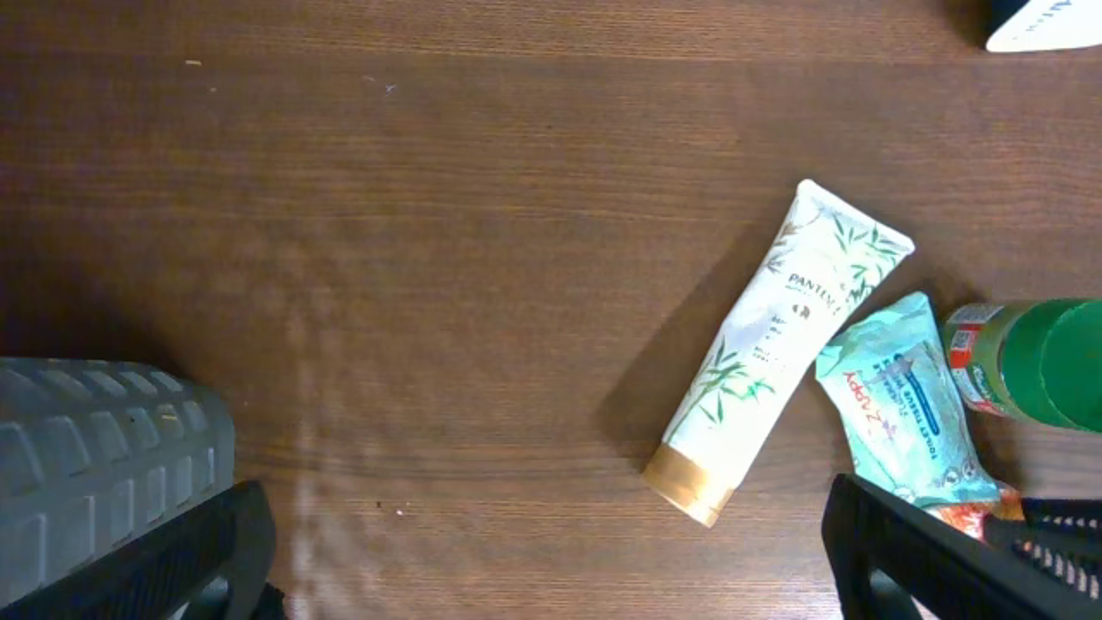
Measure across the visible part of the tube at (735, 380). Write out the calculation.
Actual size ≈ 21.0 cm
Endpoints: (656, 489), (860, 212)
Size in the image = √((860 − 656)² + (489 − 212)²) = 344 px
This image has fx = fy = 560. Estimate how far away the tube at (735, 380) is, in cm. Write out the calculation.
Distance = focal length × actual size ÷ size in the image = 560 × 21.0 ÷ 344 = 34.2 cm
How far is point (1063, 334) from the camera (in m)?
0.272
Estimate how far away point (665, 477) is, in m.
0.319
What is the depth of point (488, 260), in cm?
35.5
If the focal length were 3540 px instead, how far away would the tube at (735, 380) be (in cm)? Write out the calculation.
Distance = focal length × actual size ÷ size in the image = 3540 × 21.0 ÷ 344 = 216.1 cm
